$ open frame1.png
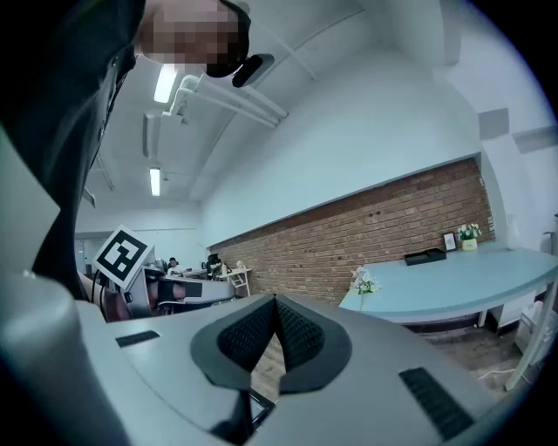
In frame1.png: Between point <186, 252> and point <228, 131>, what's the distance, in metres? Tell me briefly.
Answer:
3.56m
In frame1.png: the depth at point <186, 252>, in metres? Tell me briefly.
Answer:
Around 3.58m.
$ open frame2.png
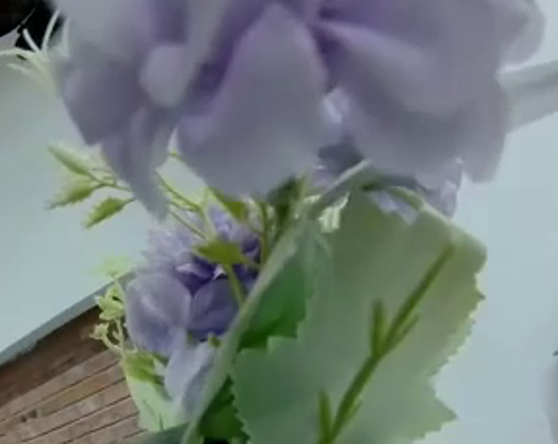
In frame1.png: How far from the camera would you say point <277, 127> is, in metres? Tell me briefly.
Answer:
Looks like 1.62m.
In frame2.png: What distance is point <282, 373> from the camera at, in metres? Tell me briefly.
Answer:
Depth: 0.06m.
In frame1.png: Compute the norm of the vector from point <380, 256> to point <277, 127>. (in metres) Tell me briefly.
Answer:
About 2.02m.
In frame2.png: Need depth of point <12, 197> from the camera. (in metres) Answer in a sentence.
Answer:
I'd estimate 0.89m.
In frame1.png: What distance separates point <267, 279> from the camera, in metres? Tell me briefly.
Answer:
Looks like 2.02m.
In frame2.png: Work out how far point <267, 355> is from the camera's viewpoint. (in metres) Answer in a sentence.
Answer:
I'd estimate 0.06m.
